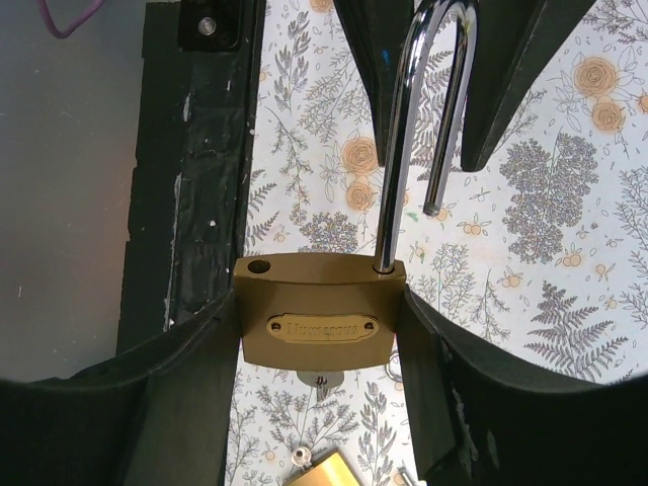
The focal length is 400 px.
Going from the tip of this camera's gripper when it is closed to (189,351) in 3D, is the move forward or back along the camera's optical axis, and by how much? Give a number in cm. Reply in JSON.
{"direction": "back", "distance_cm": 6.1}

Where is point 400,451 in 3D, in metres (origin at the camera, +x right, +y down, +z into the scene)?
(0.074, 0.197, 0.383)

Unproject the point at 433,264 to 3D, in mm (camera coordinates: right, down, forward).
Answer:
(107, 17, 389)

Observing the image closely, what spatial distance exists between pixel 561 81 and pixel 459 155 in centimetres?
12.2

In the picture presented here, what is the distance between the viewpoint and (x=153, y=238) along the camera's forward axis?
42.5 centimetres

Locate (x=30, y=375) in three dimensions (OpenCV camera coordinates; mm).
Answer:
(-325, 141, 435)

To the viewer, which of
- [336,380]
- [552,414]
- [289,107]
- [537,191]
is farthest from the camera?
[289,107]

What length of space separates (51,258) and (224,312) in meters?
0.423

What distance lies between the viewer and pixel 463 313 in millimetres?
384

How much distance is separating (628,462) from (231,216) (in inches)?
15.93

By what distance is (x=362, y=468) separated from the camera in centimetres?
38.6

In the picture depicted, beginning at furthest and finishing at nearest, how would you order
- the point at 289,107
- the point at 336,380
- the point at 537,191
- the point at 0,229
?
the point at 0,229 > the point at 289,107 > the point at 537,191 > the point at 336,380

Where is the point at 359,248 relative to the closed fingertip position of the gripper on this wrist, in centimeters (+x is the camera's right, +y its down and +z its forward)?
(3.7, -1.8, 25.0)

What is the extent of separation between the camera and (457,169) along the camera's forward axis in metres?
0.392

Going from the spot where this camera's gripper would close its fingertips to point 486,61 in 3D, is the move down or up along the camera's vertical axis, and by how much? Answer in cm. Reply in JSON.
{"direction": "up", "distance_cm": 8.6}

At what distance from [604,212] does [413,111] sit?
362mm

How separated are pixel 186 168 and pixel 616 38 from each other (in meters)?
0.448

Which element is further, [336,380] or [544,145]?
[544,145]

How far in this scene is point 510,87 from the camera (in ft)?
0.440

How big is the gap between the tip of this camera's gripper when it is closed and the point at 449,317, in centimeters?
27.0

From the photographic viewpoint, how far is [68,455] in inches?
2.01

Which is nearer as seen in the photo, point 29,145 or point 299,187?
point 299,187

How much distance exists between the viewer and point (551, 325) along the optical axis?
37.4 cm

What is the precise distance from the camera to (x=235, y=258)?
41.6cm

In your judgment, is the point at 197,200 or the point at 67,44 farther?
the point at 67,44

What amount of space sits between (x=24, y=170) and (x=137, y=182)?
0.465 feet

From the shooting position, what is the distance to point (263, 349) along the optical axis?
5.79 inches
